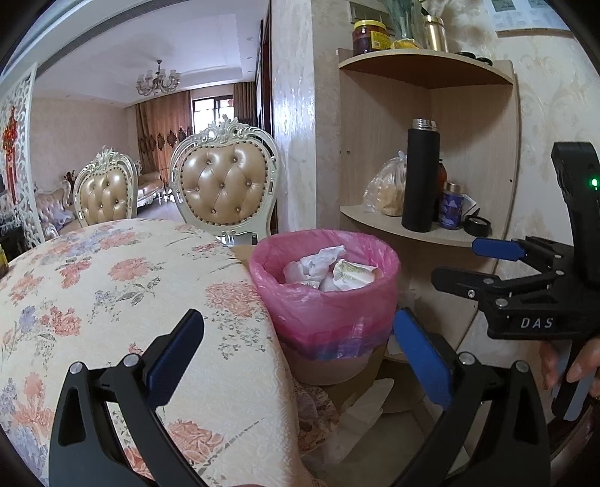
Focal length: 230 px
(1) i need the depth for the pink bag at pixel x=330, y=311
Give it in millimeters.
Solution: 258 mm
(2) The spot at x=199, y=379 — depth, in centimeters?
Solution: 17.5 cm
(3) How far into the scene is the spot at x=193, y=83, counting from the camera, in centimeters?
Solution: 343.3 cm
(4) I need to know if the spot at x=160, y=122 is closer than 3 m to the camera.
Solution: No
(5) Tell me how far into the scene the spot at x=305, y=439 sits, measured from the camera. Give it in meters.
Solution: 0.327 m
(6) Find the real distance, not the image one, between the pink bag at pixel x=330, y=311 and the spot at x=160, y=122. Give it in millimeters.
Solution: 5873 mm
